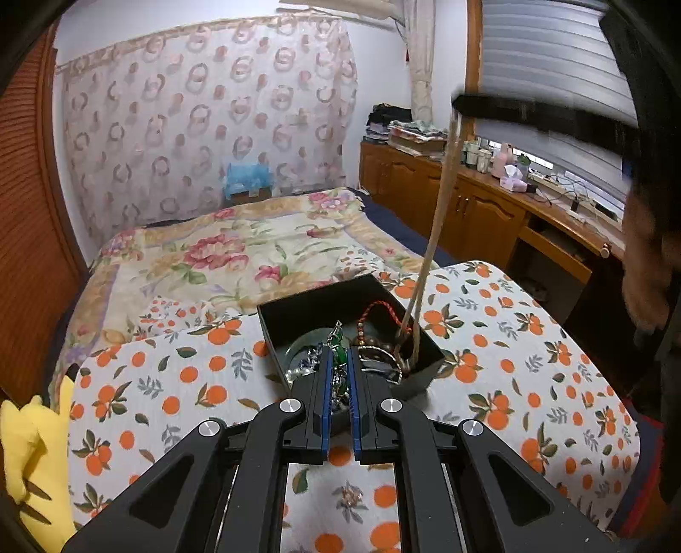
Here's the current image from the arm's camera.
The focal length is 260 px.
distance camera the black open box @ (298, 313) around 264 mm
distance camera the floral blanket @ (238, 251) around 952 mm
distance camera the surface at (250, 437) around 64 mm
distance camera the orange-print tablecloth @ (170, 383) around 222 mm
distance camera the surface at (461, 111) around 104 mm
distance camera the surface at (141, 203) around 1458 mm
Find the distance between the floral blanket @ (238, 251) and the orange-print tablecloth @ (170, 383). around 798 mm
